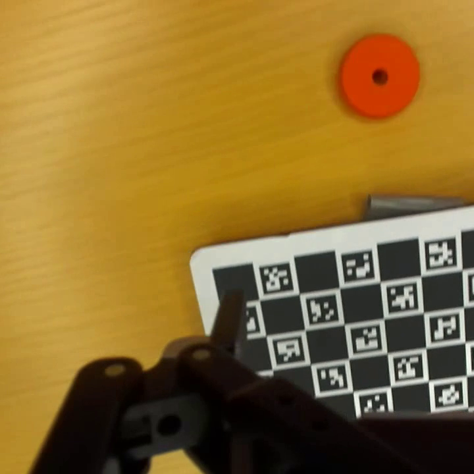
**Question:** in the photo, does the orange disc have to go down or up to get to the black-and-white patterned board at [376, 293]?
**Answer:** Down

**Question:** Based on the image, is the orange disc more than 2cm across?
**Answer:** Yep

